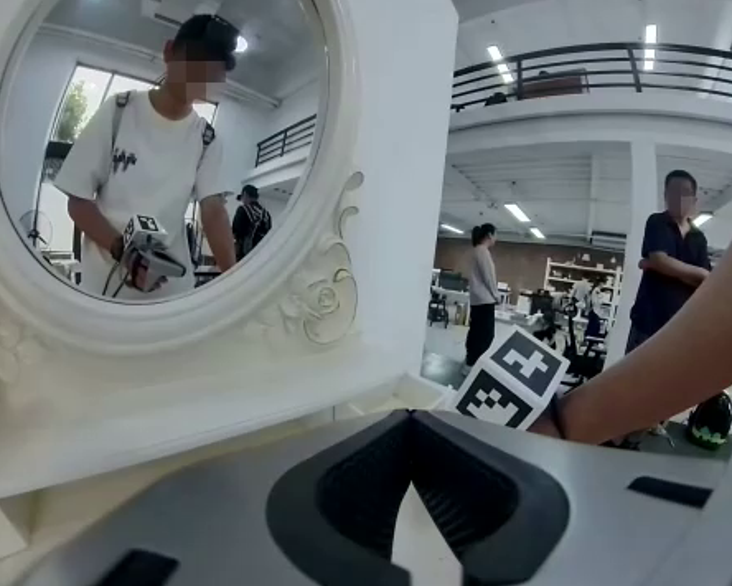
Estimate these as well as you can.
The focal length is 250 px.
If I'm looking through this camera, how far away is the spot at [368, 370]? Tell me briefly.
Roughly 0.38 m.

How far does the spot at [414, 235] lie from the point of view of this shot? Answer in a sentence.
I'd say 0.62 m.

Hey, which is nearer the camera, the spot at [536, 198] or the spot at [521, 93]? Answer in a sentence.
The spot at [521, 93] is nearer the lens.

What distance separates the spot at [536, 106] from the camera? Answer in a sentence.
The depth is 1.66 m.

